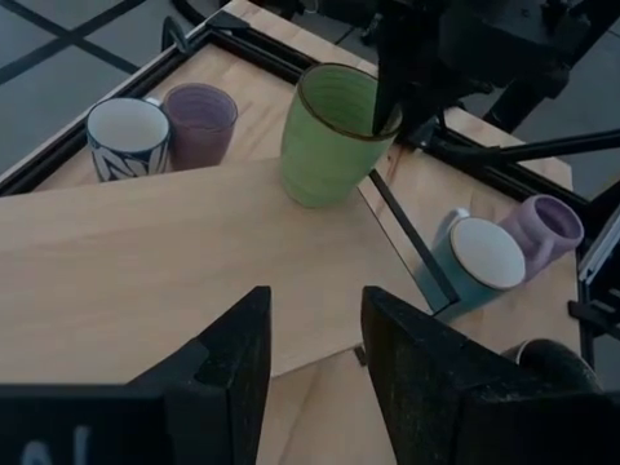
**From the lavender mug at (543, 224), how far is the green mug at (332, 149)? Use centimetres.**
37.3

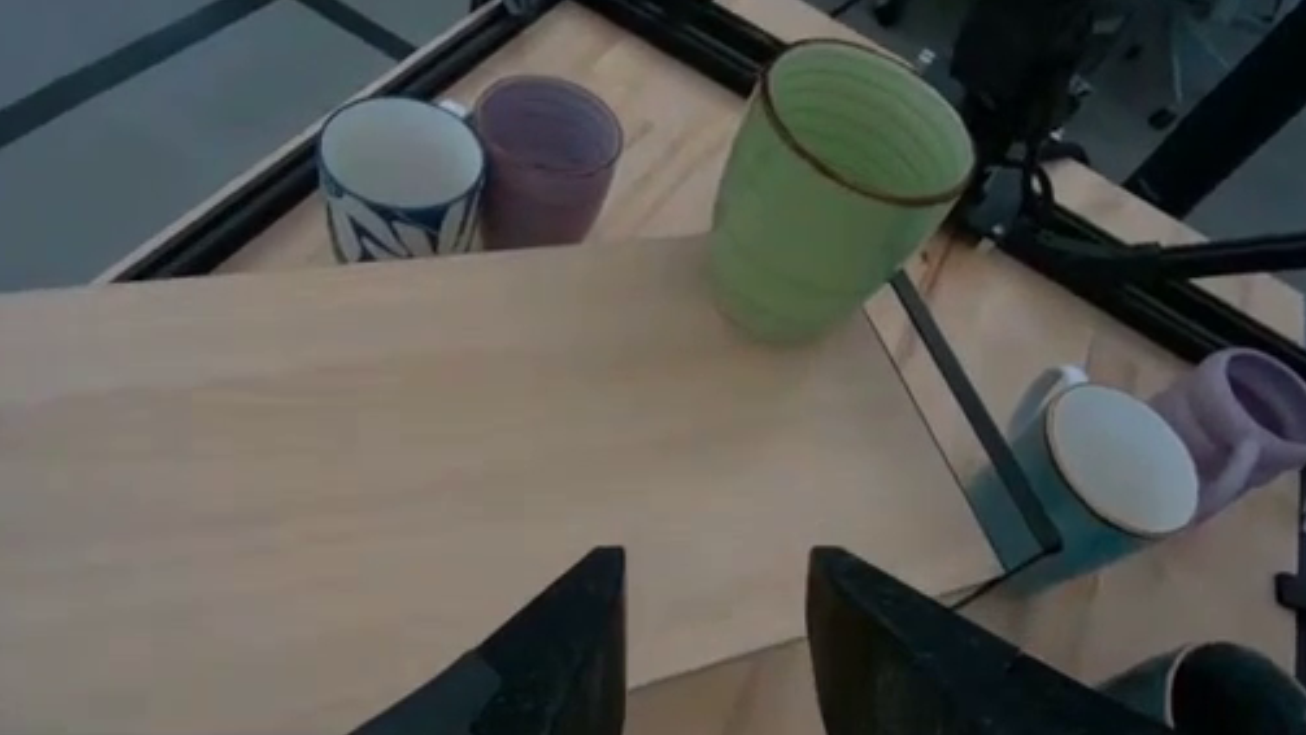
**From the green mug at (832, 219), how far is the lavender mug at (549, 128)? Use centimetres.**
25.6

